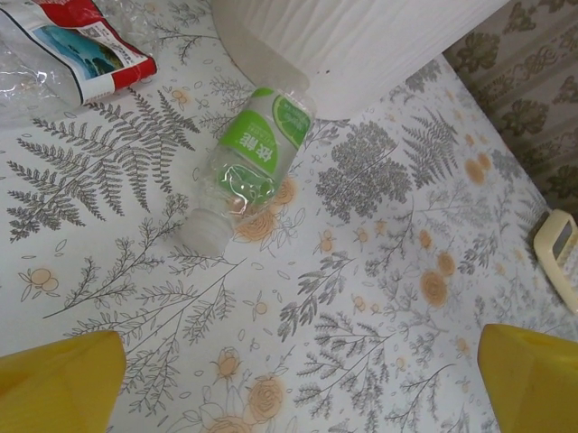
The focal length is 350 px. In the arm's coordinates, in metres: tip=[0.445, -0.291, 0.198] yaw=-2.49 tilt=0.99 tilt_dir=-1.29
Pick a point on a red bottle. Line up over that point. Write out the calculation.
Red bottle: pixel (86, 41)
Where the gripper would land: (173, 368)
Error right in the image ~ -0.096 m
Error up in the image ~ 0.209 m
Image right, in the arm's axes = (cos(yaw), sin(yaw)) = (cos(-2.49), sin(-2.49)) = (-0.795, -0.606)
Image up, in the arm's axes = (-sin(yaw), cos(yaw)) = (0.606, -0.795)
Move = error right * image right + error up * image up = -0.096 * (-0.795, -0.606) + 0.209 * (0.606, -0.795) = (0.203, -0.108) m
Target = tip + move = (0.445, -0.291) + (0.203, -0.108) = (0.648, -0.399) m
Distance to move = sqrt(0.203**2 + (-0.108)**2) = 0.230 m
Lined up to begin with (within 0.02 m)? 0.230 >= 0.02, so no
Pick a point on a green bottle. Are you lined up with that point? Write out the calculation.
Green bottle: pixel (254, 162)
Where the gripper would land: (173, 368)
Error right in the image ~ 0.028 m
Error up in the image ~ 0.136 m
Image right, in the arm's axes = (cos(yaw), sin(yaw)) = (cos(-2.49), sin(-2.49)) = (-0.795, -0.606)
Image up, in the arm's axes = (-sin(yaw), cos(yaw)) = (0.606, -0.795)
Move = error right * image right + error up * image up = 0.028 * (-0.795, -0.606) + 0.136 * (0.606, -0.795) = (0.060, -0.125) m
Target = tip + move = (0.445, -0.291) + (0.060, -0.125) = (0.505, -0.416) m
Distance to move = sqrt(0.060**2 + (-0.125)**2) = 0.139 m
Lined up (within 0.02 m)? 0.139 >= 0.02, so no
